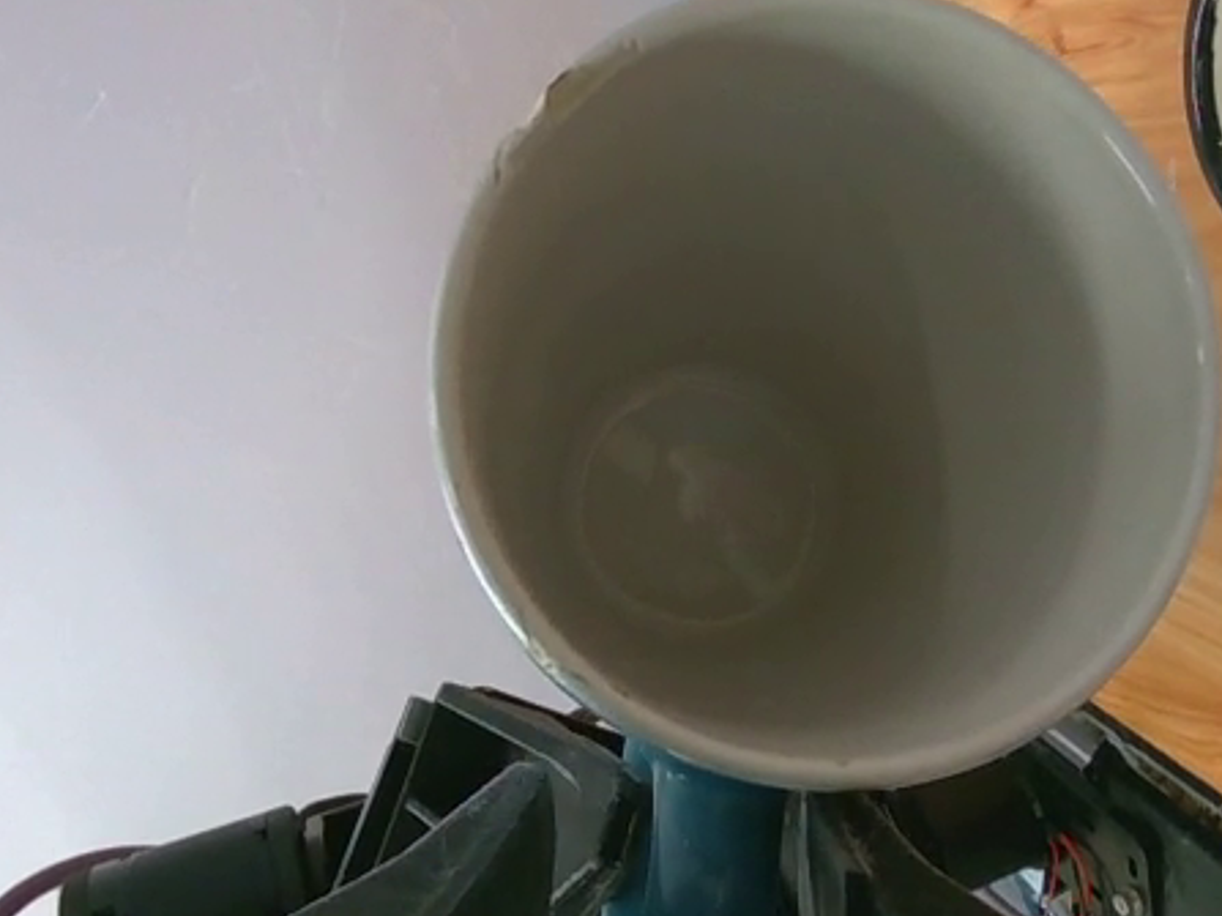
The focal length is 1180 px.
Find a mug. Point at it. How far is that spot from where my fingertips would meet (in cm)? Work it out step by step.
Where the fingertips would meet: at (674, 787), depth ≈ 14.9 cm
Mug: at (832, 359), depth ≈ 16.9 cm
Forward = object depth - fingertip depth = 16.9 - 14.9 = 2.0 cm
Right of the fingertips ≈ 2.2 cm
Down from the fingertips ≈ -5.9 cm
Straight-line distance = √(forward² + right² + down²) = √(2.0² + 2.2² + (-5.9)²) = 6.6 cm
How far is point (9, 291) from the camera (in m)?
0.63
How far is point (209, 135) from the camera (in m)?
0.63
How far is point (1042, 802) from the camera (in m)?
0.56
